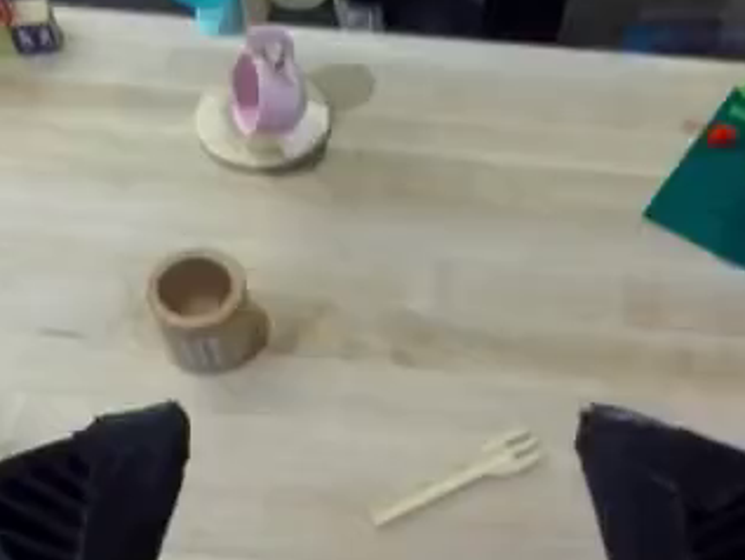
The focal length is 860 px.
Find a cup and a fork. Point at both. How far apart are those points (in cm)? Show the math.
Cup: pixel (266, 71), depth: about 55.3 cm
Fork: pixel (513, 452), depth: about 51.2 cm
Gap across the image: about 28.5 cm
Depth gap = 55.3 - 51.2 = 4.1 cm
Distance = sqrt(gap across the image^2 + depth gap^2) = sqrt(28.5^2 + 4.1^2) = 28.8 cm
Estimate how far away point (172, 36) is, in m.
0.700
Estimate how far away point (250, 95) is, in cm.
58.9
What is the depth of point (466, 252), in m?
0.593
